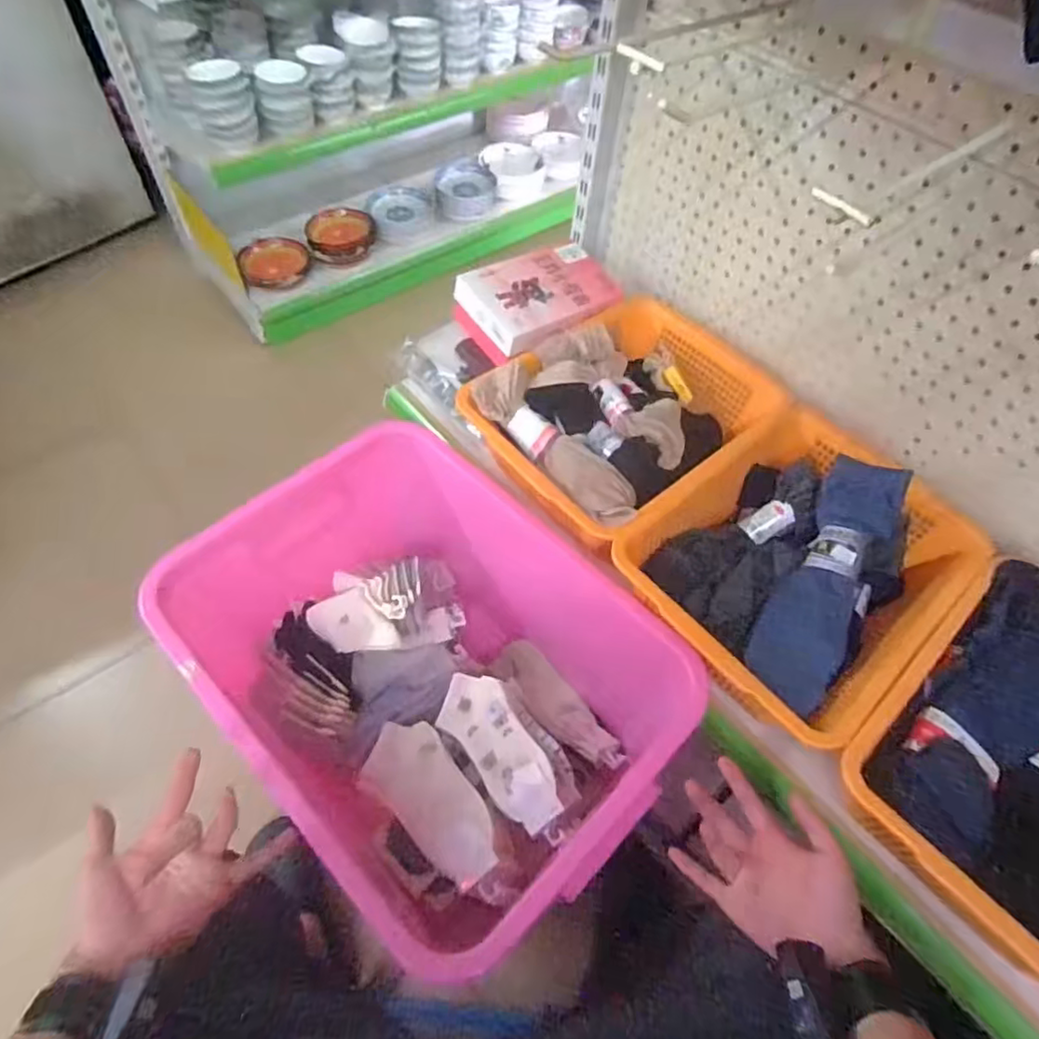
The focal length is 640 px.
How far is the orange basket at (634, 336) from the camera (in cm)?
84.7
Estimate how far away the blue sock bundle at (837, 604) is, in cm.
68.6
